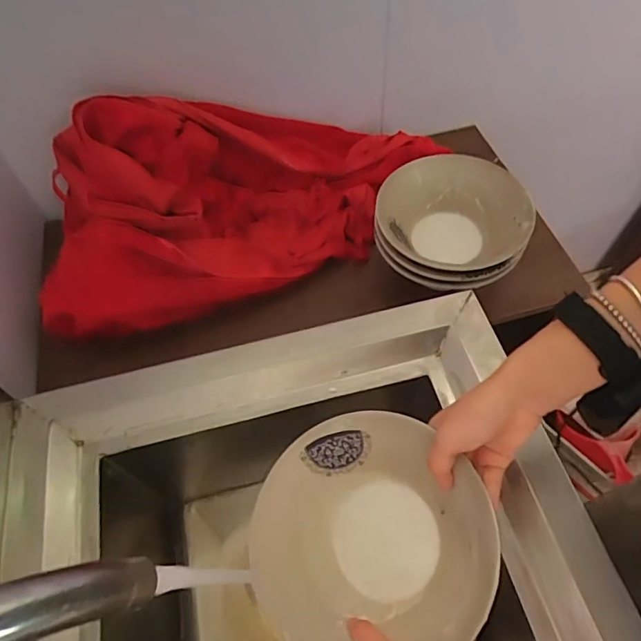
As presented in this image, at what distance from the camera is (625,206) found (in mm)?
1251

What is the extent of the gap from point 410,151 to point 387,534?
0.601m

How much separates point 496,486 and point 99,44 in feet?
2.150

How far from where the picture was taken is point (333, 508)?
44.9 centimetres

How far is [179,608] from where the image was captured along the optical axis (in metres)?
0.657

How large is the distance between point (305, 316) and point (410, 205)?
220 millimetres

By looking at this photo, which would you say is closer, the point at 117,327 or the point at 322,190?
the point at 117,327

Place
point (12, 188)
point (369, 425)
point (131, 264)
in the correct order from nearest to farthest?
1. point (369, 425)
2. point (131, 264)
3. point (12, 188)

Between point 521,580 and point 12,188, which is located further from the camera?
point 12,188

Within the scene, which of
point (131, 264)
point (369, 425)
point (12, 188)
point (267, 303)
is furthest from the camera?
point (12, 188)

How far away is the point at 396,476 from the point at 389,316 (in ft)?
0.647

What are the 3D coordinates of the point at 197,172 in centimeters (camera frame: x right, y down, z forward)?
(-16.8, -20.2, 67.3)

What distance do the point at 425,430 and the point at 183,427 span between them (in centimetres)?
26.9

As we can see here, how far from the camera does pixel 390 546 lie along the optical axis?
0.434 m

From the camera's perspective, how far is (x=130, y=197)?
2.111 ft

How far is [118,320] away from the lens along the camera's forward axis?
0.650 metres

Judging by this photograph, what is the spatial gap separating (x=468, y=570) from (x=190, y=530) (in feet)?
1.500

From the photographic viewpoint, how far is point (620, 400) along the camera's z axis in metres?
0.363

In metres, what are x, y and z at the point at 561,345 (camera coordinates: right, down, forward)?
(0.173, 0.018, 0.353)

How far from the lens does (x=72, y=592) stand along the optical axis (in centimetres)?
19.2

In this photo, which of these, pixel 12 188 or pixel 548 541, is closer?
pixel 548 541

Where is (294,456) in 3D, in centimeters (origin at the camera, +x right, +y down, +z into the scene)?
(-2.4, 12.4, 44.7)

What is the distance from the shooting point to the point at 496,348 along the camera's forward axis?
1.808ft
